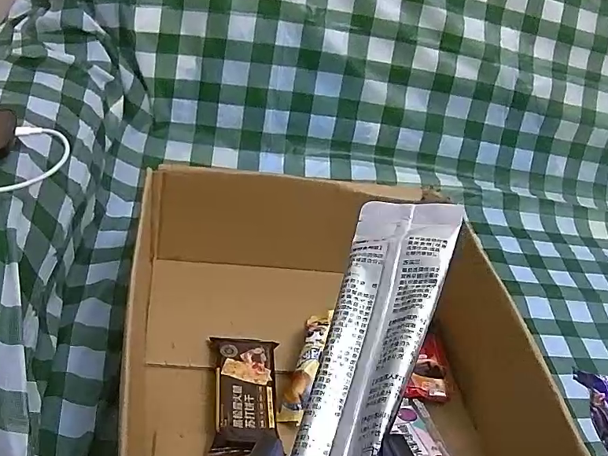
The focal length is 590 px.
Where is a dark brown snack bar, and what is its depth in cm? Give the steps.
Location: (242, 361)
Edges: (215, 397), (275, 398)
Apparent span = √((275 − 215)² + (398 − 397)²) = 60 px
Physical span ≈ 4.4 cm
Depth = focal length × physical span / apparent span = 590 × 4.4 / 60 = 43.3 cm
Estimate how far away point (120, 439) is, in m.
0.280
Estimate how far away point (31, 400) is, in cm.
36.5
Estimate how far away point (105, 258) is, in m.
0.561
